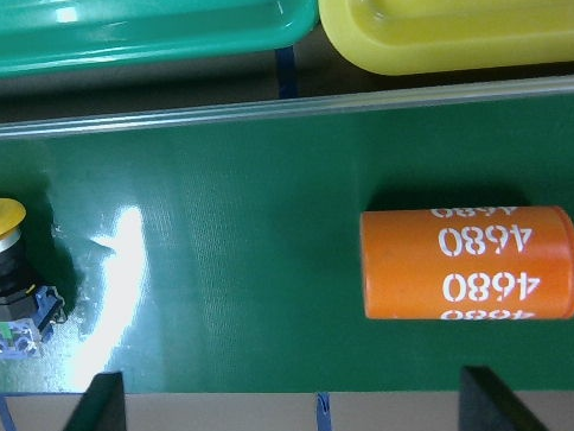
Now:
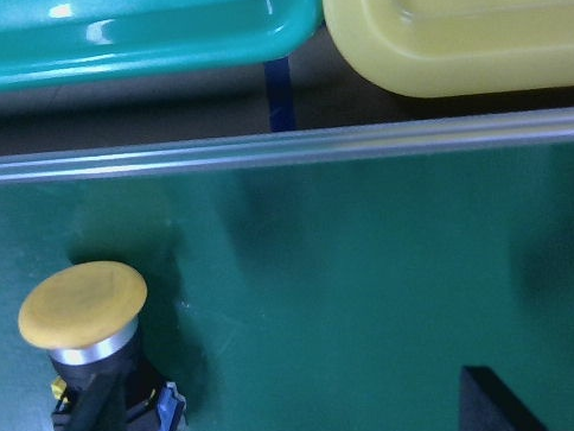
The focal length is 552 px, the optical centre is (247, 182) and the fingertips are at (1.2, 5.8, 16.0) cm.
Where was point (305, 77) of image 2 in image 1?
[306, 61]
